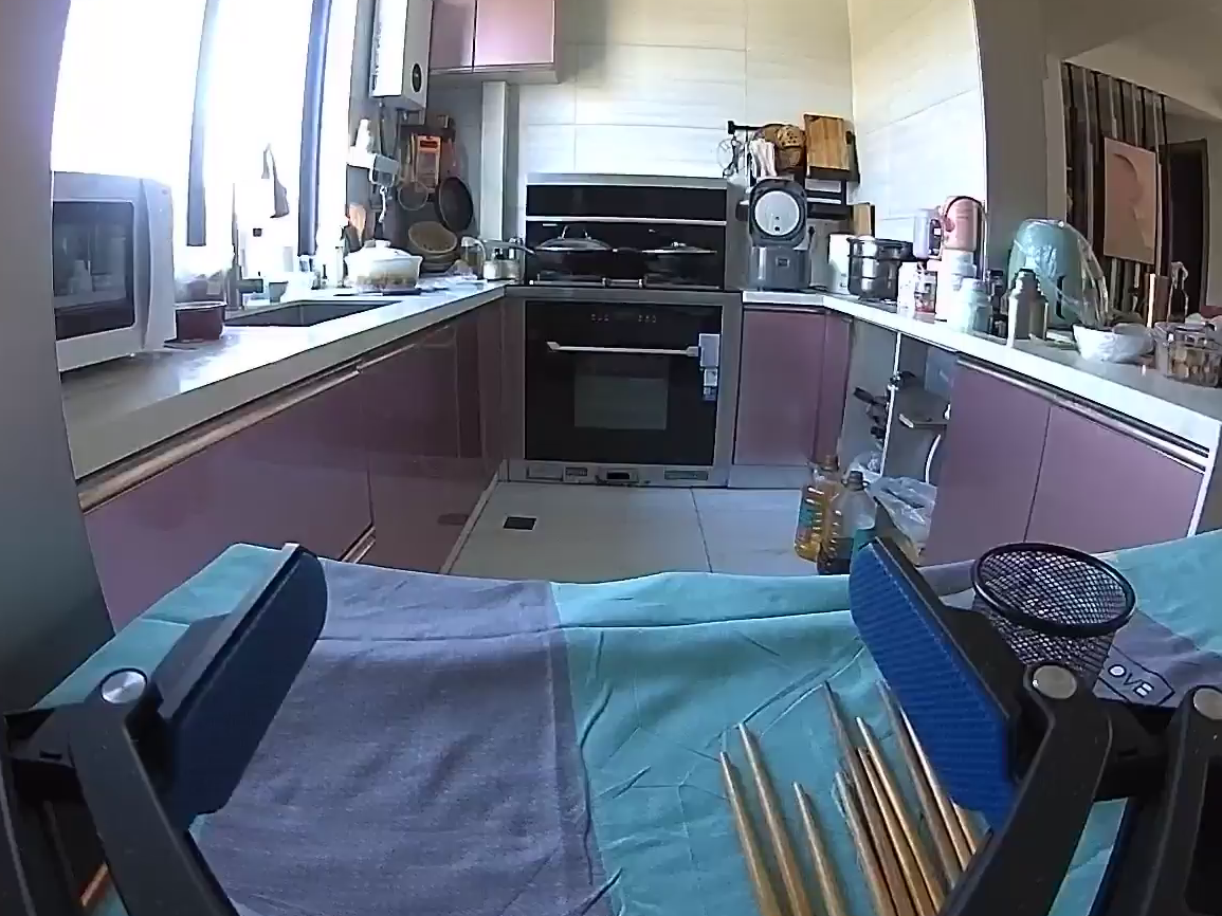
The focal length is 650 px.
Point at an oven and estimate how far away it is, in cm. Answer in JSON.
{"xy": [622, 383], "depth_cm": 244.2}
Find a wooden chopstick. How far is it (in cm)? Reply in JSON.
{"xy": [834, 894], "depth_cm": 14.3}
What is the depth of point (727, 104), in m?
2.733
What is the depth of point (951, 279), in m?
1.678
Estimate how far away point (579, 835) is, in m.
0.179
